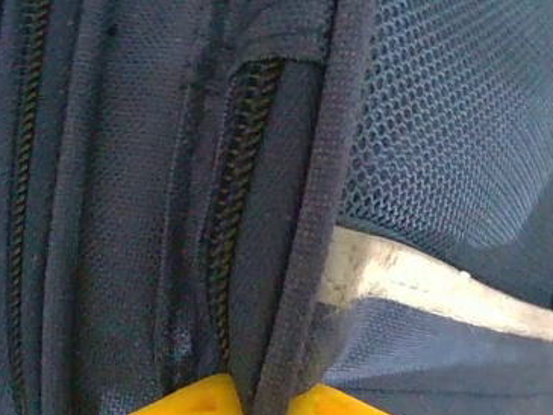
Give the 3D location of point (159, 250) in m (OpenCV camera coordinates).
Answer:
(-0.019, 0.007, 0.097)

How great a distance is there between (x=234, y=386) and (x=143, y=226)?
0.101 ft

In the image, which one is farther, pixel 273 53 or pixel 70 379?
pixel 70 379

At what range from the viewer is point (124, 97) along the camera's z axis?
0.095 metres

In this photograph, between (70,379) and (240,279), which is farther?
(70,379)

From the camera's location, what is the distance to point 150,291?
98 millimetres

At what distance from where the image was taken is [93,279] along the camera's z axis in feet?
0.325

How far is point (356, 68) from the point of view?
74mm

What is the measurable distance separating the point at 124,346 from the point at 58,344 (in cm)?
1.2

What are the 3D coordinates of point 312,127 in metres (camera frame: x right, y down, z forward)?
(0.005, -0.010, 0.076)

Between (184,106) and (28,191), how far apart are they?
3.2cm

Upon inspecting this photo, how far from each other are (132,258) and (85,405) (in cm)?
2.9

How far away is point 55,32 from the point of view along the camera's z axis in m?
0.097

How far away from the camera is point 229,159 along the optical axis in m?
0.080

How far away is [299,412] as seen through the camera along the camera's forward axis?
78 millimetres

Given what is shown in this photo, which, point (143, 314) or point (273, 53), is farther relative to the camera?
point (143, 314)

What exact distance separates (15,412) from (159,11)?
0.080m

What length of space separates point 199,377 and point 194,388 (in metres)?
0.011

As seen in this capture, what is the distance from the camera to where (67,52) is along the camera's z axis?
0.320 ft

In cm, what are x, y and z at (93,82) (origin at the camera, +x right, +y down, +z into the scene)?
(-3.0, -2.0, 9.5)

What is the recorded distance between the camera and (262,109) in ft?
0.256
